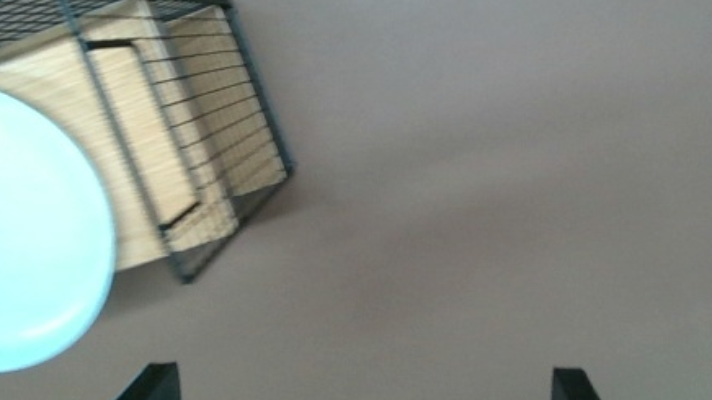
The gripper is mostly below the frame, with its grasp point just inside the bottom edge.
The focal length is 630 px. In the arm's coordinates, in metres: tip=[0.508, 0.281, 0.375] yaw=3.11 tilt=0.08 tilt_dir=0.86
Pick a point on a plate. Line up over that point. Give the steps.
Plate: at (2, 232)
Where the gripper would land: (419, 144)
Error right in the picture ≈ -0.256 m
Error up in the picture ≈ -0.027 m
Picture right, in the arm's axes = (cos(yaw), sin(yaw)) = (cos(3.11), sin(3.11)) = (-1.000, 0.032)
Picture up, in the arm's axes = (-sin(yaw), cos(yaw)) = (-0.032, -1.000)
Move = error right × picture right + error up × picture up = -0.256 × (-1.000, 0.032) + (-0.027) × (-0.032, -1.000) = (0.257, 0.019) m
New position = tip + move = (0.508, 0.281) + (0.257, 0.019) = (0.765, 0.300) m
Distance to move = √(0.257² + 0.019²) = 0.258 m
Lined up to begin with (within 0.02 m)? 0.258 ≥ 0.02, so no
